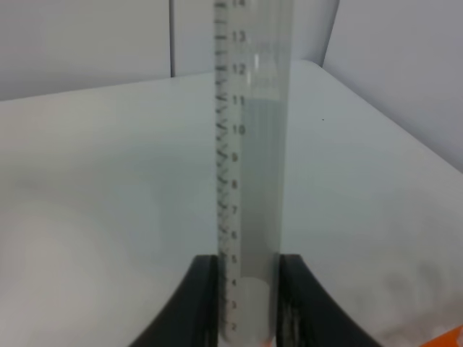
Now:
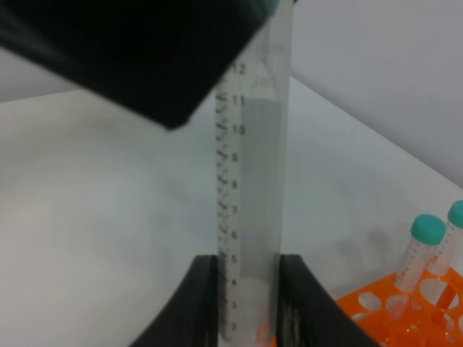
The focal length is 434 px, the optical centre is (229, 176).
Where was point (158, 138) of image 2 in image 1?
[194, 143]
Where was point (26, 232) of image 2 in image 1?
[55, 245]
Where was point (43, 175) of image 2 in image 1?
[75, 180]
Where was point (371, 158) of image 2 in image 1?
[422, 178]
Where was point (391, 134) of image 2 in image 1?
[443, 151]
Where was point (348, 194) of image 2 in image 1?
[397, 218]
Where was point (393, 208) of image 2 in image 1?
[447, 238]
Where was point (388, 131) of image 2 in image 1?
[441, 148]
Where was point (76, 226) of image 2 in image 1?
[107, 241]
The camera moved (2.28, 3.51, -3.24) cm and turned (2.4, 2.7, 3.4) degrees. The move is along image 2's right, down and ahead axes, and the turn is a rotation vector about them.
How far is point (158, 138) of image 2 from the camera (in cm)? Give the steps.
In image 1: (194, 143)
Lens distortion: small
Corrected for the turn = (194, 143) rotated by (-2.4, -2.7, -3.4) degrees = (172, 164)
Shift in y = 164 - 138 = 26 px
Pixels from centre = 164 - 176 = -12 px
Depth = (focal length · move down - pixels from centre · move ahead) / shift = (434 · 3.51 - (-12) · (-3.24)) / 26 = (1523.34 - 38.88) / 26 = 1484.46 / 26 = 57.1 cm
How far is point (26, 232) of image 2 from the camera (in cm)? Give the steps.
In image 1: (55, 245)
Lens distortion: small
Corrected for the turn = (55, 245) rotated by (-2.4, -2.7, -3.4) degrees = (34, 277)
Shift in y = 277 - 232 = 45 px
Pixels from centre = 277 - 176 = 101 px
Depth = (focal length · move down - pixels from centre · move ahead) / shift = (434 · 3.51 - 101 · (-3.24)) / 45 = (1523.34 - (-327.24)) / 45 = 1850.58 / 45 = 41.1 cm
